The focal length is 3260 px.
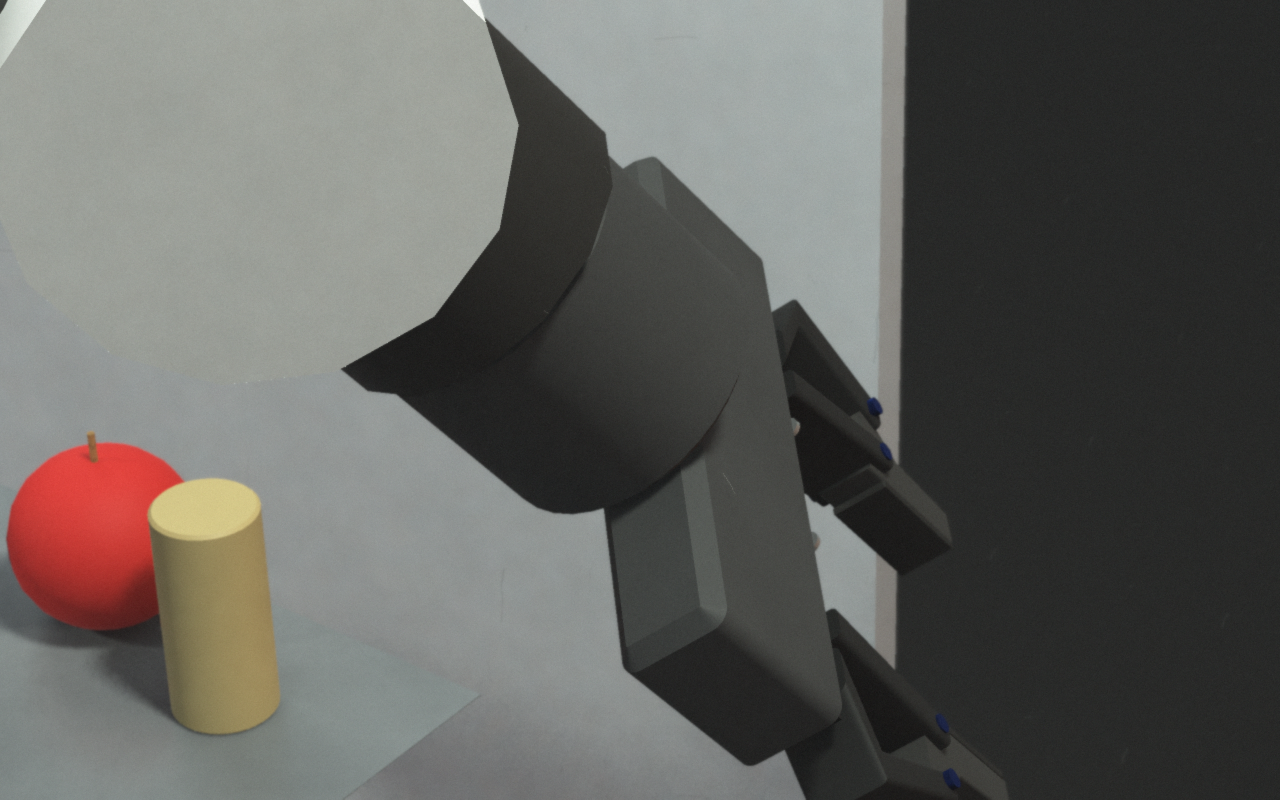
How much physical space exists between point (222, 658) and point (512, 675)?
0.54 m

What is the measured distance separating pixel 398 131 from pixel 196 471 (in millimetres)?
1017

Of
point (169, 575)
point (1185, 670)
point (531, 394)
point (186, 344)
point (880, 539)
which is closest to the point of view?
point (186, 344)

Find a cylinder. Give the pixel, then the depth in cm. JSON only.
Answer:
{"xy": [214, 605], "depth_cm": 96.9}

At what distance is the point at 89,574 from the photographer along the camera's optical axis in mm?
1012

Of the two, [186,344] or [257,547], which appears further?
[257,547]

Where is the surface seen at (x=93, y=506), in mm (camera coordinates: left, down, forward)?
(169, 33, 1012)

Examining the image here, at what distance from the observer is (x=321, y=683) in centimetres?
101.6

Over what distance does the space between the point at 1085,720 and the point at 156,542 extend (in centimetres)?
154.2

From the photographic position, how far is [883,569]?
138.2 centimetres

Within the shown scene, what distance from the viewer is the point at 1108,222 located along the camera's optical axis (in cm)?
309.5

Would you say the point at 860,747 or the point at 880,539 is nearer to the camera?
the point at 860,747

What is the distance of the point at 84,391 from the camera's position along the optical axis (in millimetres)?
1579

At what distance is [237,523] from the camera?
0.96 meters

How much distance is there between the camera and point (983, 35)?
3.47m

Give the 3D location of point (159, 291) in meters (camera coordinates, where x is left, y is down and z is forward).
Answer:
(0.084, -0.019, 0.573)

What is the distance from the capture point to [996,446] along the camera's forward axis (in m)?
2.75

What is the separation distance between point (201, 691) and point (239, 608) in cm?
3.2
